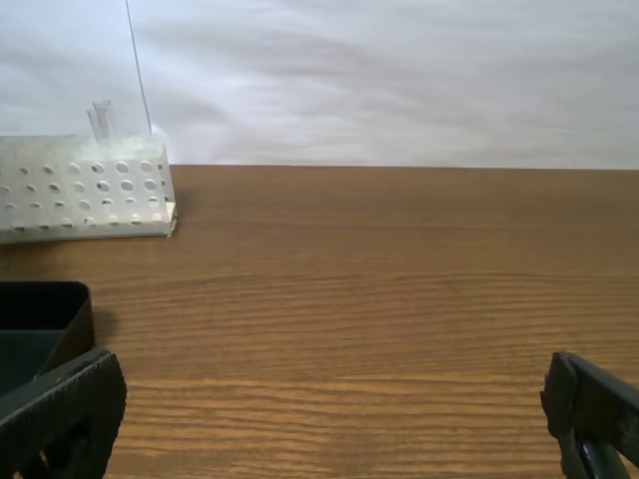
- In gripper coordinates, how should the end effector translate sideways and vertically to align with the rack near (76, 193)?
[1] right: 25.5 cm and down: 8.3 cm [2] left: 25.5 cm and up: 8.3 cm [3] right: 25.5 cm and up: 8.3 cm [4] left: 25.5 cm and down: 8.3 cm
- 4
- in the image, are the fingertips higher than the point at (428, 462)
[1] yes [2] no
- 1
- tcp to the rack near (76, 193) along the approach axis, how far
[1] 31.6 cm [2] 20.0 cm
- 1
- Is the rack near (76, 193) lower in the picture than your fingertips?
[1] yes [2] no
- 2
